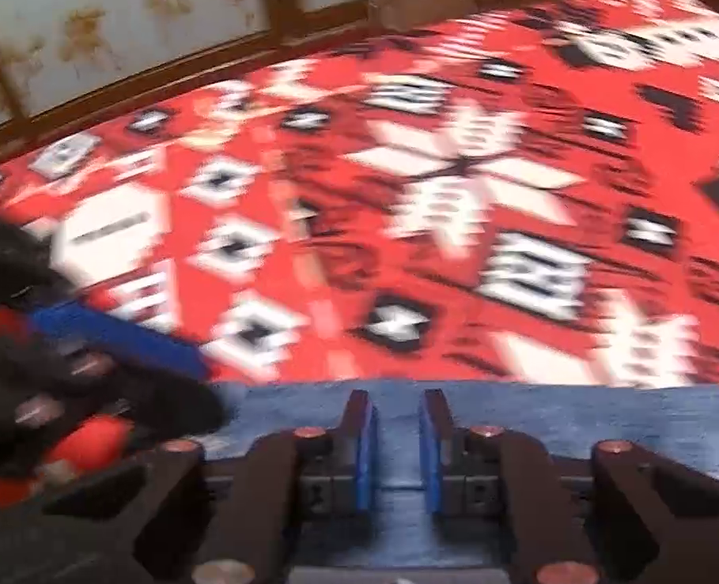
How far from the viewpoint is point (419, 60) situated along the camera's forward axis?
1.026 ft

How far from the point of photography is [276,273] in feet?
0.735

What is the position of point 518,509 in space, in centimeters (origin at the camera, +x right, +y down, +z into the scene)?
(2.1, 2.9, 7.2)

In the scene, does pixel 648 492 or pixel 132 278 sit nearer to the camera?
pixel 648 492

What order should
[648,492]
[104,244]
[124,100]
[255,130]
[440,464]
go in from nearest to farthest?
1. [648,492]
2. [440,464]
3. [104,244]
4. [255,130]
5. [124,100]

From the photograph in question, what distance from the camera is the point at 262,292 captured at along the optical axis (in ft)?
0.717

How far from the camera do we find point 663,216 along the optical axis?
217 mm

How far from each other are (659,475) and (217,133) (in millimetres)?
267

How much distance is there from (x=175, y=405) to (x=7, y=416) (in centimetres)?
6.1

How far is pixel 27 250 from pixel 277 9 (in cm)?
139.1

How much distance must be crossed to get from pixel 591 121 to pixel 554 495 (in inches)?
9.15

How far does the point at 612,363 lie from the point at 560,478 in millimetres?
113

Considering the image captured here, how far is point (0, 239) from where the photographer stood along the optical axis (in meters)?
0.161

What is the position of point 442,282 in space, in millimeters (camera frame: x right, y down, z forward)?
(30, -3, 211)

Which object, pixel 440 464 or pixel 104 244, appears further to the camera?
pixel 104 244

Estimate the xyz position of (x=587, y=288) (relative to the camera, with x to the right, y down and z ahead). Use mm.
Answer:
(82, -1, 201)

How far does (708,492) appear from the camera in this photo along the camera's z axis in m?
0.068

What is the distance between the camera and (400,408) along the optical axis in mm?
162

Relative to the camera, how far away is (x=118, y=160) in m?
0.288

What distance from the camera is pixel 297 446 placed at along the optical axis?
99 millimetres

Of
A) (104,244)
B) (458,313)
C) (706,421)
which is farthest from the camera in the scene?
(104,244)

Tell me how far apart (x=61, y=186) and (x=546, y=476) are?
28.5 cm
